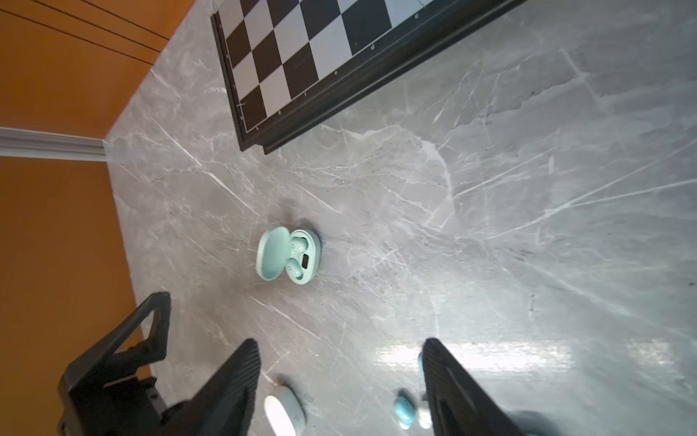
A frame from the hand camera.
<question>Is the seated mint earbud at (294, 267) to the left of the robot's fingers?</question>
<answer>Yep</answer>
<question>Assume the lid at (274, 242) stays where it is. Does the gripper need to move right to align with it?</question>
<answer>Nope</answer>
